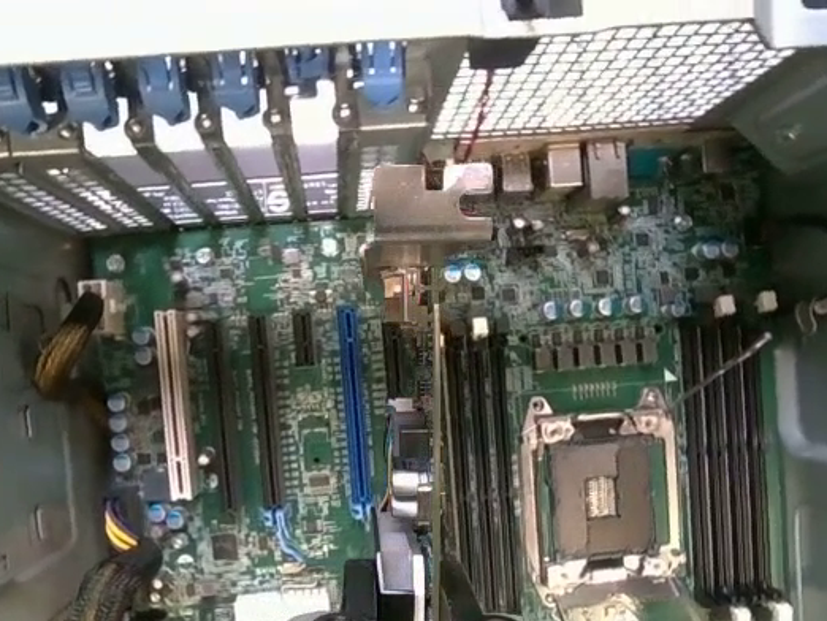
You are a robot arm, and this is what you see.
Q1. Exceeds 10cm in width: the CPU socket at (599, 471)? Write 1 for yes and 0 for no.
A1. 0

Q2. Depth to the CPU socket at (599, 471), please.
A2. 29.8cm

Q3. Estimate how far from the lens the motherboard at (577, 328) is.
A3. 29.7cm

Q4. Q: distance between the motherboard at (577, 328) and the CPU socket at (599, 471)?
A4. 6.9cm

